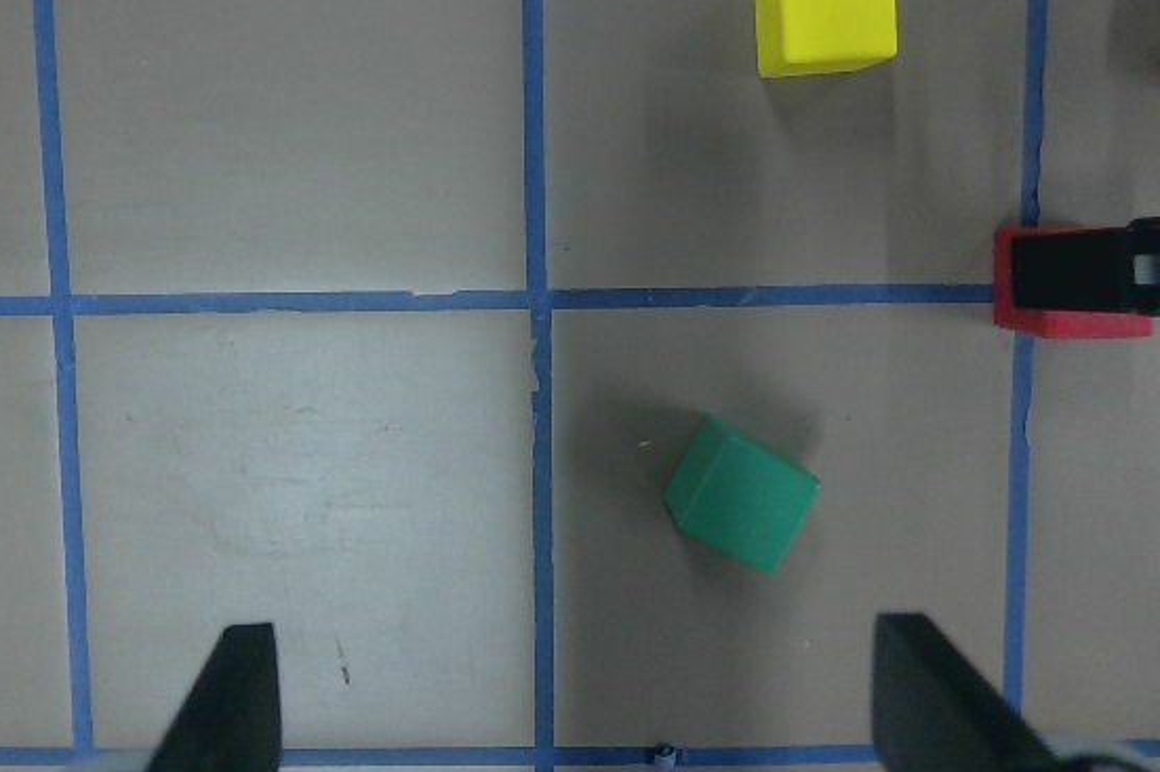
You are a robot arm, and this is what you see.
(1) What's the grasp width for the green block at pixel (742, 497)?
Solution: 0.060 m
